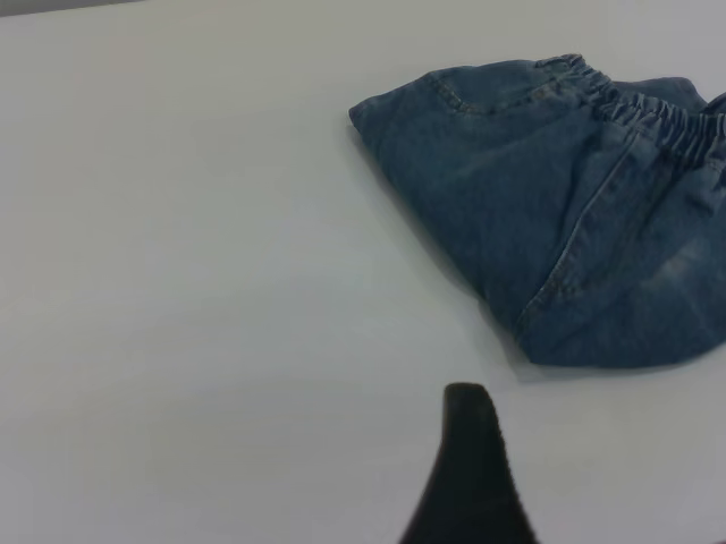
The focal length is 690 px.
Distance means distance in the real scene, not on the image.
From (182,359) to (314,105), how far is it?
0.839ft

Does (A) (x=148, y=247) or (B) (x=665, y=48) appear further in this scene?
(B) (x=665, y=48)

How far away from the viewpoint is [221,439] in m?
0.425

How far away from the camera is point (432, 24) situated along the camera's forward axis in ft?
2.209

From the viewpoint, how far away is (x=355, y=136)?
22.71 inches

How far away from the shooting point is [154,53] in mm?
606

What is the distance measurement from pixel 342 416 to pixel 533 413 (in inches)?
4.92

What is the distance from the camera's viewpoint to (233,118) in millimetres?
573

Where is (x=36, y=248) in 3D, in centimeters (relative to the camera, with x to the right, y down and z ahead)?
(-23.2, -2.2, 48.9)

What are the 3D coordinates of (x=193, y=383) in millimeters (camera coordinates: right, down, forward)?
(-113, 66, 443)

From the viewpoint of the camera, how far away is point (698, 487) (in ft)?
1.445

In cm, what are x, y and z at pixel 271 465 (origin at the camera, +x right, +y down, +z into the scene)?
(-5.9, 11.1, 41.9)

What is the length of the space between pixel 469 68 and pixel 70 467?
420 mm

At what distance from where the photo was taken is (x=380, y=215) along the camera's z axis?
0.533 metres

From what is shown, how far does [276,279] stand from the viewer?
492 millimetres

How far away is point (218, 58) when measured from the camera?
0.611 m

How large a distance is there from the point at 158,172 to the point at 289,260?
0.422 feet

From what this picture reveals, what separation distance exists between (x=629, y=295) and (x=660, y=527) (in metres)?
0.154

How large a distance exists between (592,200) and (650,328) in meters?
0.101

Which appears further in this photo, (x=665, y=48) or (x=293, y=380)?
(x=665, y=48)
